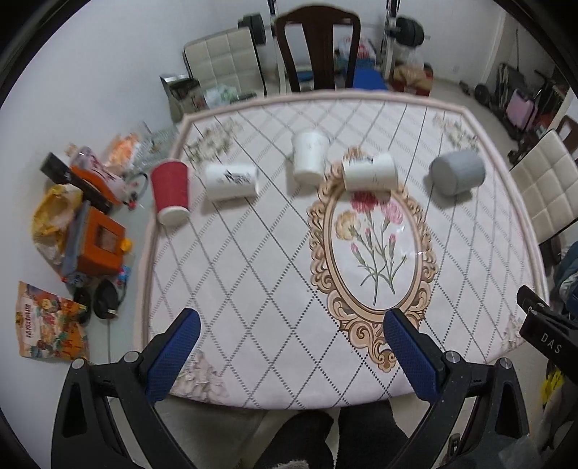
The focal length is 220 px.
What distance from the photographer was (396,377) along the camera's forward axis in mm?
265

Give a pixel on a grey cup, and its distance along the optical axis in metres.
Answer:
[457, 172], 0.299 metres

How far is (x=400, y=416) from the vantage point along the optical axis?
2.480 ft

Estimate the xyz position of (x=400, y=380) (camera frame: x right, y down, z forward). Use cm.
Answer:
(16.9, 20.8, 26.3)

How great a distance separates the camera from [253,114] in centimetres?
50.3

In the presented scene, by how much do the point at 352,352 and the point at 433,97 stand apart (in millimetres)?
2536

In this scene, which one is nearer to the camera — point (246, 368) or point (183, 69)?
point (246, 368)

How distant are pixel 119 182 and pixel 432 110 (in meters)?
0.888

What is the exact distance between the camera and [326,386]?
276 millimetres

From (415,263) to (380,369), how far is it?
17.9 cm

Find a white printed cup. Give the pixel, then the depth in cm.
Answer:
[231, 181], 35.9 cm

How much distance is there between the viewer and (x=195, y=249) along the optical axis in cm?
38.3

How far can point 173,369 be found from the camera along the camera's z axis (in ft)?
0.262

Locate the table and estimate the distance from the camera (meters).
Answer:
[253, 289], 0.345 meters

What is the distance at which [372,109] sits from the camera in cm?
46.9

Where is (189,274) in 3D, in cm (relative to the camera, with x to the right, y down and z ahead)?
(-18.2, 5.3, 36.8)

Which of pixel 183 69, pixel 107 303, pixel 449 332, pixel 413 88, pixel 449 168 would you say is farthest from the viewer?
pixel 413 88

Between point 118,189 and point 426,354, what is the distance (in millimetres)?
642

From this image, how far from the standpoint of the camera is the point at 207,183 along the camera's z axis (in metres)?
0.356

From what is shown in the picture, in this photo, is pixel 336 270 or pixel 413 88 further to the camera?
pixel 413 88

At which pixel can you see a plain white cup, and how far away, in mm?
(309,157), 356 mm

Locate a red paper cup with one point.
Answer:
(170, 192)
